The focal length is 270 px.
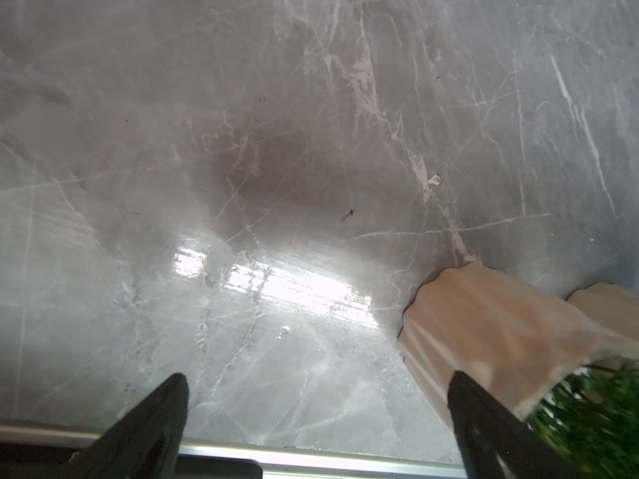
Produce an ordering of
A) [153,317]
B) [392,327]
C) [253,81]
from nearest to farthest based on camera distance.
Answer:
[253,81] → [153,317] → [392,327]

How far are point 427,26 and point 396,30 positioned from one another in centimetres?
1.7

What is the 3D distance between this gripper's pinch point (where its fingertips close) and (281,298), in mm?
72

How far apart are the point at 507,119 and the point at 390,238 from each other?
9.4 cm

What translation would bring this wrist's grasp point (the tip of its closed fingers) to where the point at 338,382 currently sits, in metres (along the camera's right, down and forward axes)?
(0.013, 0.043, 0.091)

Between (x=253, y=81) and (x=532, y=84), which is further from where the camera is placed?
(x=532, y=84)

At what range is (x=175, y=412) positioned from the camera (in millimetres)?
85

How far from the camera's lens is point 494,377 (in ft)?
0.39

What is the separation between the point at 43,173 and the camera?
0.12 m

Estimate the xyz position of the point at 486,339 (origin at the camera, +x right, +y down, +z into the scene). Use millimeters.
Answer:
(79, 44, 127)

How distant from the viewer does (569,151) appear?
0.556 feet

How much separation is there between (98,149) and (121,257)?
51 mm

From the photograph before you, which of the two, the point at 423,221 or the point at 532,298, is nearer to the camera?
the point at 532,298

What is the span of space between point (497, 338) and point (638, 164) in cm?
17.2

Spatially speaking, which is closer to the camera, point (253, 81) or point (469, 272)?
point (253, 81)

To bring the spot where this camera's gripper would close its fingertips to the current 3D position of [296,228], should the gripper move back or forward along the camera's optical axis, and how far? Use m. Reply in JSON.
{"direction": "forward", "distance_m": 0.057}

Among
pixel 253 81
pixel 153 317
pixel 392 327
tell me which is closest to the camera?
pixel 253 81

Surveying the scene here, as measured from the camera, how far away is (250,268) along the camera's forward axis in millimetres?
154

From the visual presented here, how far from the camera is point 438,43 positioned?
139 millimetres

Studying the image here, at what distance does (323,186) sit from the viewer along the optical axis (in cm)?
14.9

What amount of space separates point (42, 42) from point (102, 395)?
17.1cm

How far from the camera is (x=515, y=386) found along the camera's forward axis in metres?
0.11

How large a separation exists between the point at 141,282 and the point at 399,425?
0.667 ft

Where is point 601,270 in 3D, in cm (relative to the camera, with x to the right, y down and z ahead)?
(21.3, 2.2, 20.1)

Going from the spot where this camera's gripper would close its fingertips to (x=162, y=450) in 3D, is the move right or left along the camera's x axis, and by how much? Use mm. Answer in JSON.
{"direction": "left", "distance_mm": 47}

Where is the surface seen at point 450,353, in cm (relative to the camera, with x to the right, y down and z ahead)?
(6.7, 5.5, 13.8)

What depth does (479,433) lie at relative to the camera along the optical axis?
0.08 metres
